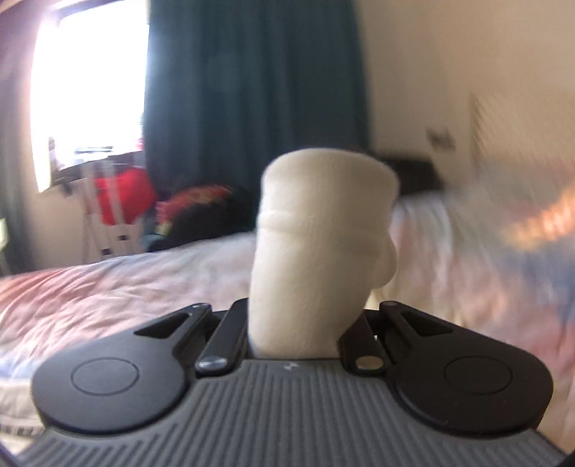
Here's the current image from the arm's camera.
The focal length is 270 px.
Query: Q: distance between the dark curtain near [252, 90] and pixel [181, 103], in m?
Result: 0.4
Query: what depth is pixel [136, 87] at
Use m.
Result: 1.4
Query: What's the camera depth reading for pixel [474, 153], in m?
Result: 1.1
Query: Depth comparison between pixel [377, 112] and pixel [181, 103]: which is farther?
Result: pixel [377, 112]
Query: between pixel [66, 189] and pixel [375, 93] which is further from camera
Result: pixel [375, 93]
